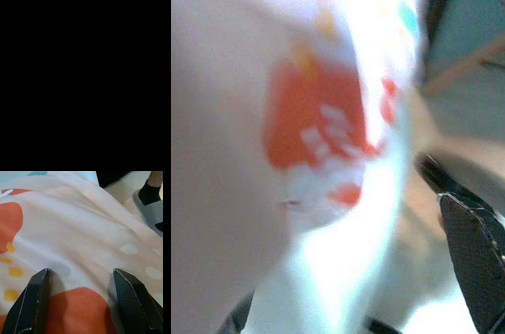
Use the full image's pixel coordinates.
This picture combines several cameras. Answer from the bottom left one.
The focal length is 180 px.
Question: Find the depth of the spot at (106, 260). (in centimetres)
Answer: 12 cm

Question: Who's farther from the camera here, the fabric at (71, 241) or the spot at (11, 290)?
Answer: the fabric at (71, 241)

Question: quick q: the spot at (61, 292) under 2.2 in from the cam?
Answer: no

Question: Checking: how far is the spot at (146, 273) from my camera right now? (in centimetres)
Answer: 12 cm

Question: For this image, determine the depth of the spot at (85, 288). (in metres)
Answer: 0.11 m

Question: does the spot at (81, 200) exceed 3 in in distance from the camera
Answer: yes

